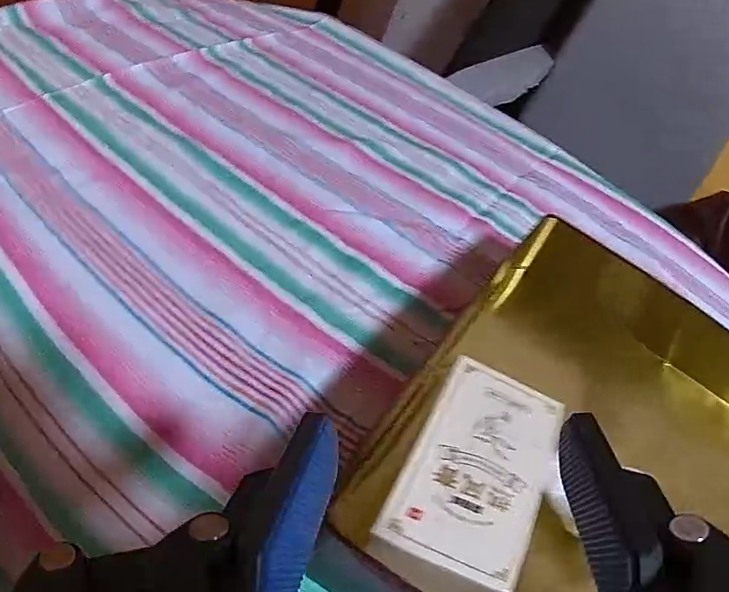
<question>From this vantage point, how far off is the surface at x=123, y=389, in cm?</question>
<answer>22.2 centimetres.</answer>
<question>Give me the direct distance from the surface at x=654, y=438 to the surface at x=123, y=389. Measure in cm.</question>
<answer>30.1 centimetres.</answer>
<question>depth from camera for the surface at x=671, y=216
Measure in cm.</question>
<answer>70.1 centimetres.</answer>
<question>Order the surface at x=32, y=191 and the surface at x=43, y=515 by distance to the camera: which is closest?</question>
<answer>The surface at x=43, y=515.</answer>
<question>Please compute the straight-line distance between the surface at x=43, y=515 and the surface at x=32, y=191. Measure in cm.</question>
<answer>20.0 centimetres.</answer>
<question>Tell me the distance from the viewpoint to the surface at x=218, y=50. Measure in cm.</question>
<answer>48.4 centimetres.</answer>
